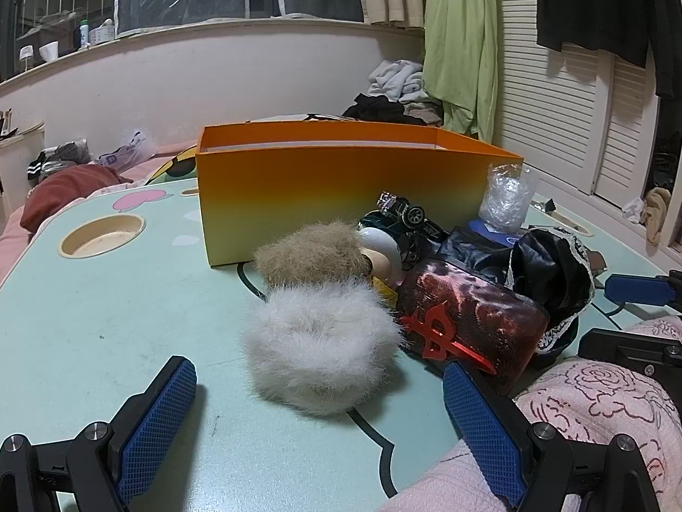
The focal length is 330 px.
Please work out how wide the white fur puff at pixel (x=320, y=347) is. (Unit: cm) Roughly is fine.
5
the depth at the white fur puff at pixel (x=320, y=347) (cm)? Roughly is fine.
10
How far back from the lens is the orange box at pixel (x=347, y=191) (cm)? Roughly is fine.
18
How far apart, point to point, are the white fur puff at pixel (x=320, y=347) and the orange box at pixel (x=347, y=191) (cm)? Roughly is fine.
11
